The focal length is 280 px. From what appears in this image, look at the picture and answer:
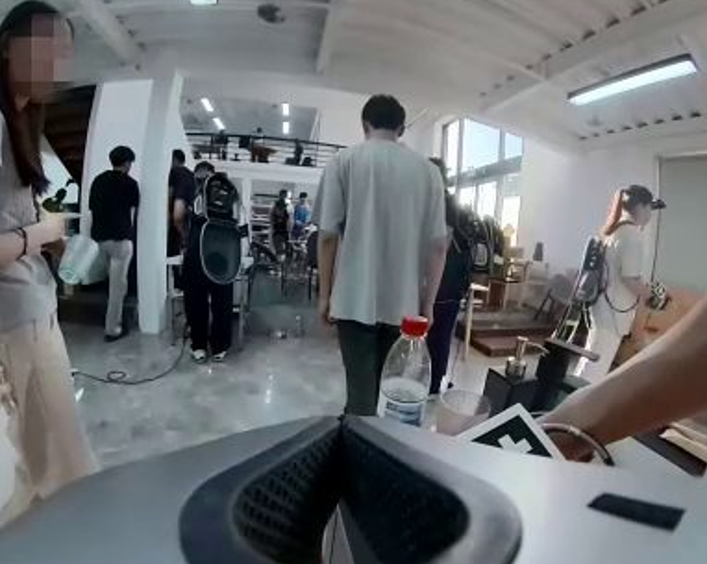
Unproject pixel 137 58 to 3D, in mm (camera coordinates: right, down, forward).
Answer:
(-2157, -2293, 1931)

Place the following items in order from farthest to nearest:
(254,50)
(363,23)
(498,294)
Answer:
(498,294) > (254,50) > (363,23)

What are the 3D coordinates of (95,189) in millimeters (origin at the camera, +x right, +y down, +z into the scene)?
(-2374, -864, 1946)

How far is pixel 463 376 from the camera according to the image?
2.364 meters

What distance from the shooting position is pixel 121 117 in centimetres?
233.7

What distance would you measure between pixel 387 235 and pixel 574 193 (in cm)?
419.0

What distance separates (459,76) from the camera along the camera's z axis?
2527 millimetres

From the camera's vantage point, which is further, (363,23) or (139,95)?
(139,95)

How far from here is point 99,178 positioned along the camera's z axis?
1.953m

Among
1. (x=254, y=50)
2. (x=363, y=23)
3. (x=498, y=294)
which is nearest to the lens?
(x=363, y=23)

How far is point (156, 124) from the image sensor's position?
7.149ft

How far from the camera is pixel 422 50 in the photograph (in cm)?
218.5

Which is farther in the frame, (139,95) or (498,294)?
(498,294)

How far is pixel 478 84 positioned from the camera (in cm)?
260.1

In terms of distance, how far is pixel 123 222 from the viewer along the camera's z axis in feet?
6.984

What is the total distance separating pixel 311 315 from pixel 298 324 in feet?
0.572

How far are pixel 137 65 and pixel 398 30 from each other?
259.2cm

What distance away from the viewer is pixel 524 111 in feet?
9.640

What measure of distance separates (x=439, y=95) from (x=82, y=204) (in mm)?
4166

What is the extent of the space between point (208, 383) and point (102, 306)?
190.4 centimetres

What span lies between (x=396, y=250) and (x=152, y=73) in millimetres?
3129

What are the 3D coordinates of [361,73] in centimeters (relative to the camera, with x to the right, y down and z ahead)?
(10.6, -217.5, 252.4)

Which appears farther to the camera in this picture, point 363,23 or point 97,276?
point 97,276
